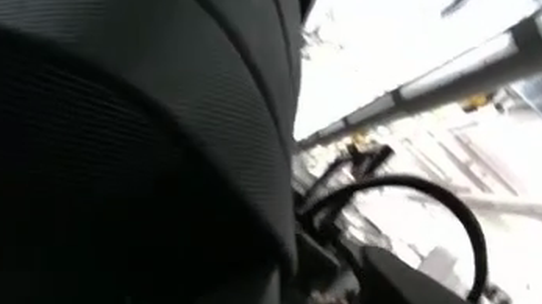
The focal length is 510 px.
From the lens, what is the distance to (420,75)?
99.29 inches

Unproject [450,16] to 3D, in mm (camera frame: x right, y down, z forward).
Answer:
(893, -672, 2530)

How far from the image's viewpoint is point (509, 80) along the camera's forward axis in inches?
73.62

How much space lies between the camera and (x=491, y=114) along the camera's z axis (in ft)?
12.144

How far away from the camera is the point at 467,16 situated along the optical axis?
243.0cm

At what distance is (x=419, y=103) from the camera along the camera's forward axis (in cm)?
264.4

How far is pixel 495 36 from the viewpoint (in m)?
1.807

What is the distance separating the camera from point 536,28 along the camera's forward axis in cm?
155.4

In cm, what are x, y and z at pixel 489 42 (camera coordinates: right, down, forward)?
(79.6, -39.6, 184.2)

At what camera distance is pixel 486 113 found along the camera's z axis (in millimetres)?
3745

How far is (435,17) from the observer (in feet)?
8.715
